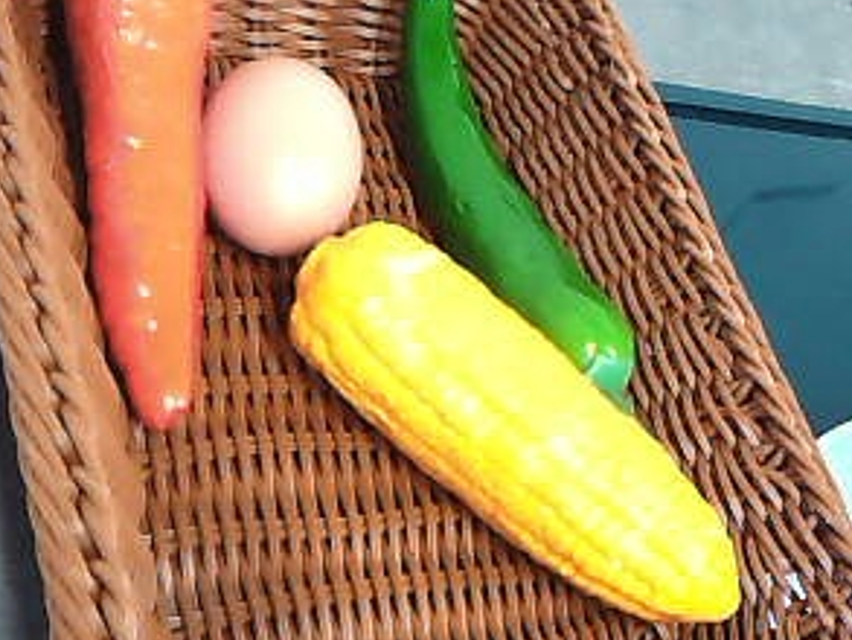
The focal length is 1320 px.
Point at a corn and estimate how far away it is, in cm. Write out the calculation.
Position in the image: (423, 350)
Opposite edges: (313, 250), (722, 618)
Span in the image = sqrt((722 - 313)**2 + (618 - 250)**2) = 550 px
Actual span ~ 13.8 cm
Distance = focal length * actual span / span in the image = 1320 * 13.8 / 550 = 33.1 cm
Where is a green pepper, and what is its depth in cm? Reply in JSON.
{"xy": [481, 213], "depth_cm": 37.9}
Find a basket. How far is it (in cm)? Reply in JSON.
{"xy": [280, 615], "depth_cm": 31.4}
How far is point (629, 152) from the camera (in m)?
0.394
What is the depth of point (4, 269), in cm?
26.9
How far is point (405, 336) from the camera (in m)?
0.319
